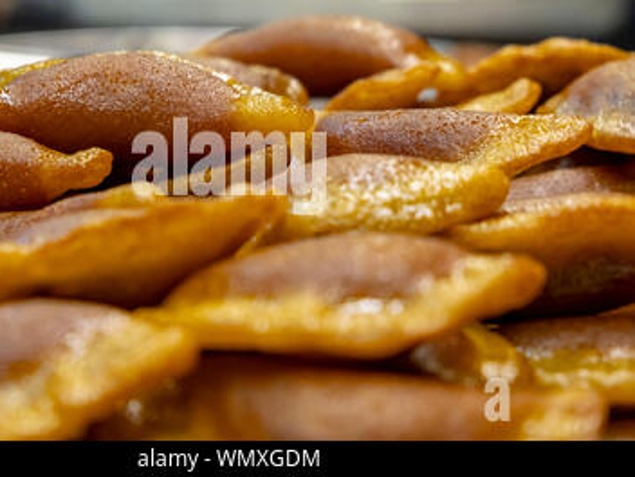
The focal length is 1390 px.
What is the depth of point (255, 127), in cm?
35.7
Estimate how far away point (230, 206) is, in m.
0.302
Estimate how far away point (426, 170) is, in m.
0.320
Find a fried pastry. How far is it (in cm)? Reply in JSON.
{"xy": [345, 407], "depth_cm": 28.3}
